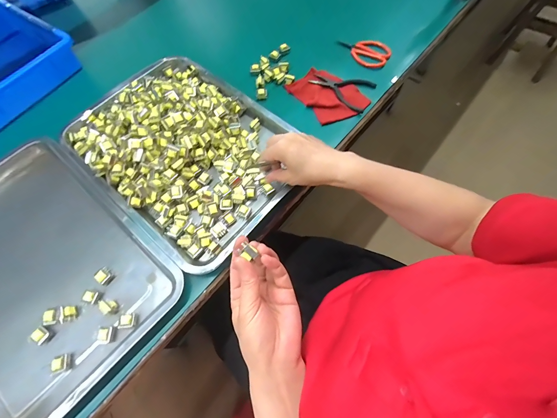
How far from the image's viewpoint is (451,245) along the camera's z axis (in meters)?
0.378

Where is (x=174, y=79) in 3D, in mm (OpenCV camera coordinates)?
(-203, -253, 537)

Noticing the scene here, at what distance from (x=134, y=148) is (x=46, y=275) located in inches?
8.85

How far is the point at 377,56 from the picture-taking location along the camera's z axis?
1.837 ft

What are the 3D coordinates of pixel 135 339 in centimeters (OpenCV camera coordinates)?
(-17.8, 16.3, 34.5)

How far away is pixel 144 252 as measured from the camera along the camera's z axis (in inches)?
16.02

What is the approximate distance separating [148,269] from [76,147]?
247mm

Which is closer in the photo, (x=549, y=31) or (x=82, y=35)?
(x=82, y=35)

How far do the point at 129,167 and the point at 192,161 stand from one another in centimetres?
9.7

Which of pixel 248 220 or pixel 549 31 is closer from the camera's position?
pixel 248 220

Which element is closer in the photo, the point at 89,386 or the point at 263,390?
the point at 263,390

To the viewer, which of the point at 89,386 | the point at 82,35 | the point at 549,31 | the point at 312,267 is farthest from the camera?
the point at 549,31

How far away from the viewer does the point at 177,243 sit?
0.400 meters

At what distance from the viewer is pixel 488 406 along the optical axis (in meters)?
0.152

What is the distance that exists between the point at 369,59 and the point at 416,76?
118.1 cm

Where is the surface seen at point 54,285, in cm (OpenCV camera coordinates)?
(-32.4, 11.1, 39.8)

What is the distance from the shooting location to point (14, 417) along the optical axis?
1.067 feet

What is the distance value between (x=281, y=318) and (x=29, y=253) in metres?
0.402

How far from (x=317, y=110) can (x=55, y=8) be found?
68.0 cm

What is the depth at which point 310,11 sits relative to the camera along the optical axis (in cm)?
102.0

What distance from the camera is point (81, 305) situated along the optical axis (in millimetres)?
382

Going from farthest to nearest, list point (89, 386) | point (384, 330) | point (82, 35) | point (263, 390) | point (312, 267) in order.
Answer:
point (82, 35), point (312, 267), point (89, 386), point (263, 390), point (384, 330)

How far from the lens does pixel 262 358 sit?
0.269 meters
